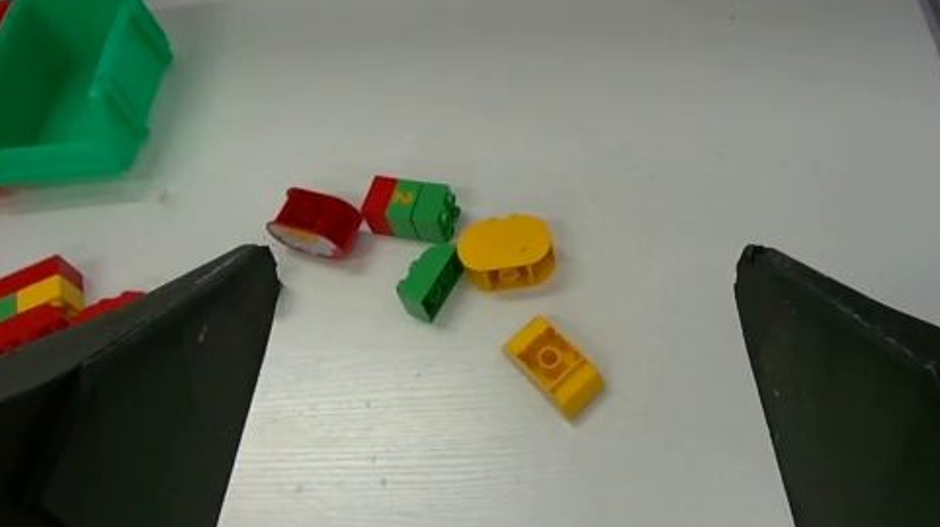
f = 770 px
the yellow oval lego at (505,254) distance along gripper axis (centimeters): 20.1
